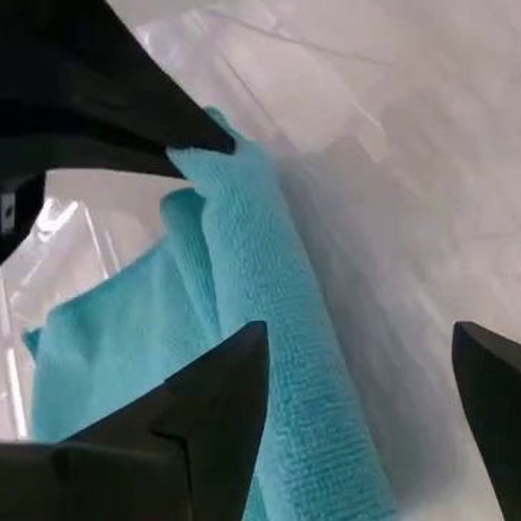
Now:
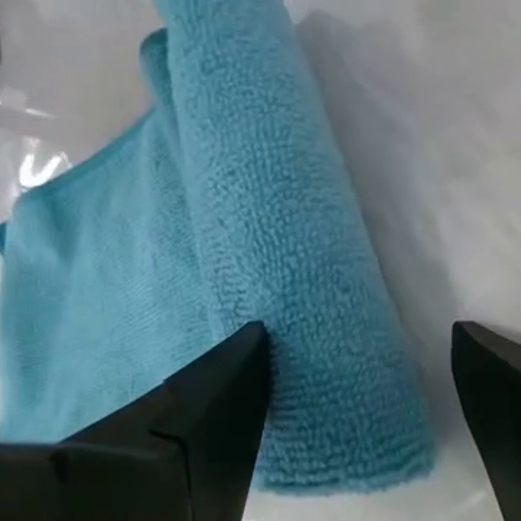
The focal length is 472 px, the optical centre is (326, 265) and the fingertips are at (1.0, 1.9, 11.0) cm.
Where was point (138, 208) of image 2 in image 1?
[152, 320]
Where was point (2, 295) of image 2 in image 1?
[33, 394]
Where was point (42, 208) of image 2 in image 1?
[71, 317]
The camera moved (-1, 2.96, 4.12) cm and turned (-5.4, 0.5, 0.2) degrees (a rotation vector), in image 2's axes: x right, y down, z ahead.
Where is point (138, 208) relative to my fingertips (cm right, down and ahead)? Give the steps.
In image 1: (152, 320)
Lens distortion: small
With the camera's turn undone = (152, 320) rotated by (5.4, -0.5, -0.2) degrees = (149, 276)
Shift in y = 276 - 208 = 68 px
Pixels from centre = 276 - 265 = 11 px
Depth = (focal length * move down - pixels from centre * move ahead) / shift = (472 * 2.96 - 11 * 4.12) / 68 = (1397.12 - 45.32) / 68 = 1351.8 / 68 = 19.9 cm
Right of the camera = (x - centre x) * depth / focal length = (138 - 326) * 19.9 / 472 = -7.9 cm
Down from the camera = (y - centre y) * depth / focal length = (208 - 265) * 19.9 / 472 = -2.4 cm
From the fingertips = (right, down, depth) - fingertips = (-7.9, -2.4, 19.9) - (1.0, 1.9, 11.0) = (-8.9, -4.3, 8.9) cm
Between the fingers? no
